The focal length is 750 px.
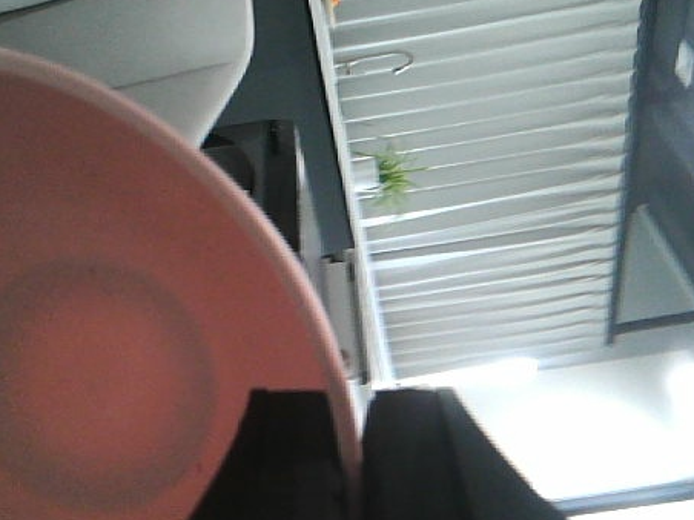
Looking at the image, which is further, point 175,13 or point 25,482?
point 175,13

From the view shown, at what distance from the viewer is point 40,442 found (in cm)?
16.4

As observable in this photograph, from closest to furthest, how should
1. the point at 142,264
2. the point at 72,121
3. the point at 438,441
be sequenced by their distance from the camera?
the point at 438,441
the point at 72,121
the point at 142,264

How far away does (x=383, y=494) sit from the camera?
9.1 centimetres

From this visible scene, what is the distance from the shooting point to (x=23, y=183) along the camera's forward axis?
0.142 m

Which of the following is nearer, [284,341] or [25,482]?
[284,341]

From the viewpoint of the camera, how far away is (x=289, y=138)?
7.095 feet

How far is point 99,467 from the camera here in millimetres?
165

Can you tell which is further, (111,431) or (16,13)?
(16,13)

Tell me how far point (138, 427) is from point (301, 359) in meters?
0.048

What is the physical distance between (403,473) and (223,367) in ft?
0.233

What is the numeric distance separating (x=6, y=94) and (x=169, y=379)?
0.068m

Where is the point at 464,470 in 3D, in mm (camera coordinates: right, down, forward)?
(14, 24, 88)

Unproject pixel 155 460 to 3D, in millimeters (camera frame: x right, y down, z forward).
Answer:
(-41, 43, 164)

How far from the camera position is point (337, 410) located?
4.08 inches

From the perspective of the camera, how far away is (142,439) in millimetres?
164

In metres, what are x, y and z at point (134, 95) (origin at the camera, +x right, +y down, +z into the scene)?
(-0.294, -0.227, 1.038)

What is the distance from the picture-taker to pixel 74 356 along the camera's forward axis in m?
0.162

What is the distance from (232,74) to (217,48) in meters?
0.041

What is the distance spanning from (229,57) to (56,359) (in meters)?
0.963

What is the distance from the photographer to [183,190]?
0.134 m

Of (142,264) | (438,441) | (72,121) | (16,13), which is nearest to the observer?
(438,441)

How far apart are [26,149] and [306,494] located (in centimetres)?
8.4
